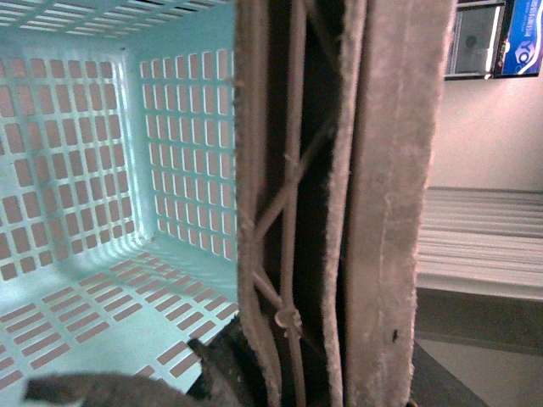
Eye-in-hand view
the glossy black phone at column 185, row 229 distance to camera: glossy black phone not found
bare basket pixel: column 103, row 255
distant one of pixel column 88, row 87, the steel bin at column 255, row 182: not in this picture
